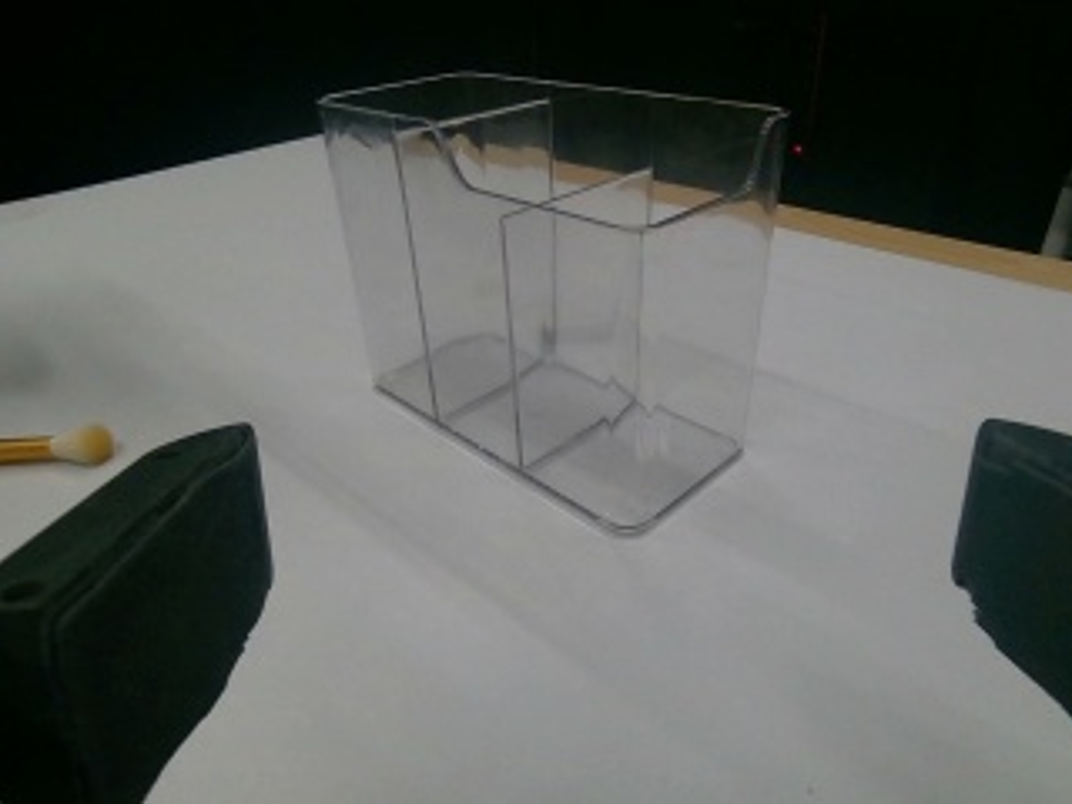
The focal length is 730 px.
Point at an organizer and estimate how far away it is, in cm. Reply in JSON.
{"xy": [557, 286], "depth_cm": 17.3}
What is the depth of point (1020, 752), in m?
0.14
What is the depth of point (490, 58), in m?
1.43
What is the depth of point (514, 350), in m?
0.20
